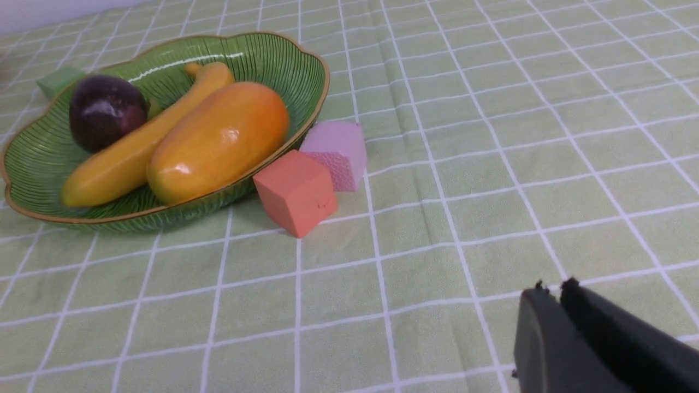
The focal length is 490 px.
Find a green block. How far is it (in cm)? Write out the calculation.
Position in the image: (57, 81)
Edges: (42, 91), (74, 68)
Span in pixels = sqrt((74 - 42)^2 + (91 - 68)^2) = 39 px
Actual span ≈ 3.7 cm
Depth = focal length * actual span / span in pixels = 490 * 3.7 / 39 = 46.5 cm
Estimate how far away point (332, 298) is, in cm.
27.5
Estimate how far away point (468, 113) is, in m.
0.38
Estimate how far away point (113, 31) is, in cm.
64.4
